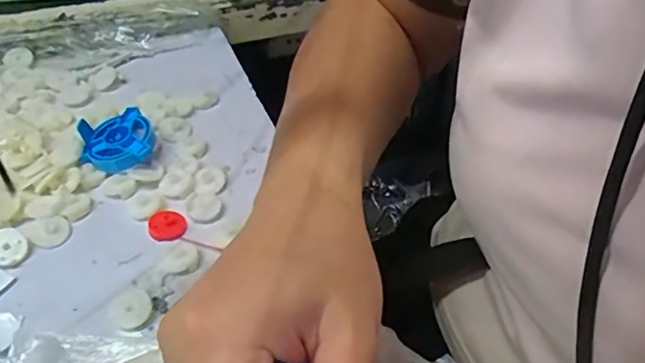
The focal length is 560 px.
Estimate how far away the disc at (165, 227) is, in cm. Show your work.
Edge pixels: (147, 225), (187, 225)
Real size ≈ 2.6 cm
Size in pixels = 187 − 147 = 40 px
Distance from the camera = focal length × real size / size in pixels = 560 × 2.6 / 40 = 36.4 cm
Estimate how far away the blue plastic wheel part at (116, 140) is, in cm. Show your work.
Edge pixels: (79, 133), (155, 133)
Real size ≈ 5.4 cm
Size in pixels = 155 − 79 = 76 px
Distance from the camera = focal length × real size / size in pixels = 560 × 5.4 / 76 = 39.8 cm
